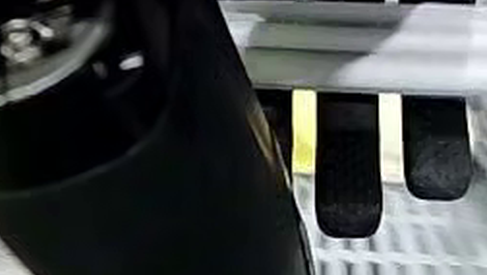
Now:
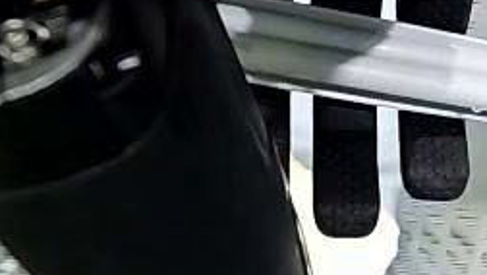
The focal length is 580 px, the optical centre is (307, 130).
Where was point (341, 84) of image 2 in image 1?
moved
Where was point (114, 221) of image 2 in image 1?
on the gripper
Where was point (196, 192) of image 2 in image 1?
on the gripper
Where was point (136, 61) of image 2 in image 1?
on the gripper
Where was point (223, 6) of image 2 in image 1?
on the gripper
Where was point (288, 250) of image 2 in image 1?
on the gripper
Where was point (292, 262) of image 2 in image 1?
on the gripper
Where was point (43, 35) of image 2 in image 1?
on the gripper
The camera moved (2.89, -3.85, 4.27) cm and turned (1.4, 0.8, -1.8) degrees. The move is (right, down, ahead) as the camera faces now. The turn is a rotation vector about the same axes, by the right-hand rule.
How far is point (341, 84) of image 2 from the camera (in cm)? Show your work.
In image 1: it moved, so can't triangulate
Estimated depth ~ 10.3 cm
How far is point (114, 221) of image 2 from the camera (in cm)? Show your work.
In image 1: it moves with the camera, so can't triangulate
Estimated depth ~ 6.5 cm
